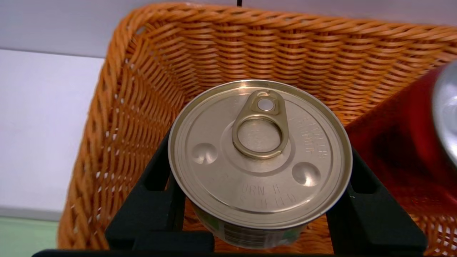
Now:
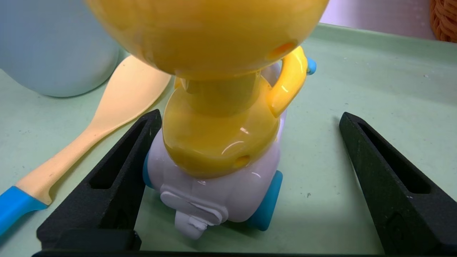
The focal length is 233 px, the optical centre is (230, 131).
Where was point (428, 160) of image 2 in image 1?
out of view
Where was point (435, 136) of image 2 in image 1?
out of view
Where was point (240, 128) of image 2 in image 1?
out of view
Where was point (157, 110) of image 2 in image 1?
out of view
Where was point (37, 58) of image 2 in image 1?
out of view
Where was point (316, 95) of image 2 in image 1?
out of view
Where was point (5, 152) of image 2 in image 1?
out of view
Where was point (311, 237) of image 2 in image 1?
out of view
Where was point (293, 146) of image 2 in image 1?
out of view
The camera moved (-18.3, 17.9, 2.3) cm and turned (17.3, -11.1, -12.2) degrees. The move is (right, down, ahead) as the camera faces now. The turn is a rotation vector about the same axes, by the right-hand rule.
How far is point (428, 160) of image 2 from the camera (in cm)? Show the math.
Match in image 1: out of view, so can't triangulate
Depth ≈ 11.5 cm
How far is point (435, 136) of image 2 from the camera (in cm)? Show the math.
Match in image 1: out of view, so can't triangulate
Depth ≈ 12.2 cm
